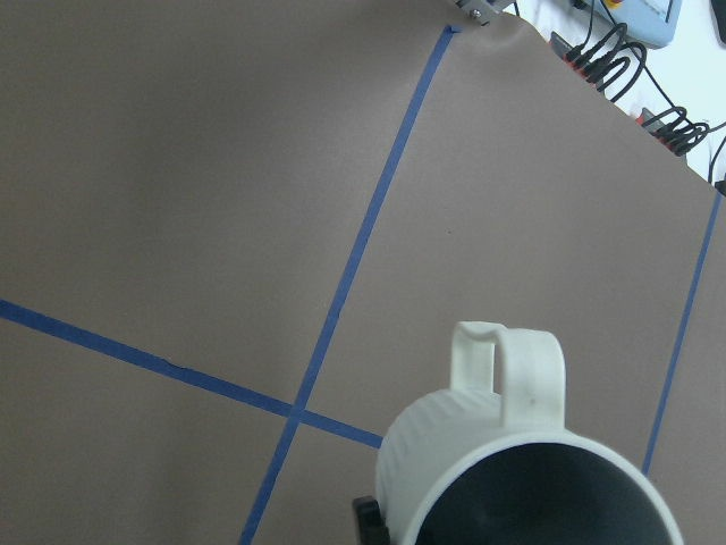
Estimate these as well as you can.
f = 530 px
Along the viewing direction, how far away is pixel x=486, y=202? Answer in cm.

Around 47.7 cm.

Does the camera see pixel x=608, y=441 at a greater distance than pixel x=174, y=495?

Yes.

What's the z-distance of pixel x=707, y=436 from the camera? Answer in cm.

Around 60.6 cm.

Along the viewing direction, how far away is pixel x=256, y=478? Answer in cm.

Around 38.1 cm.

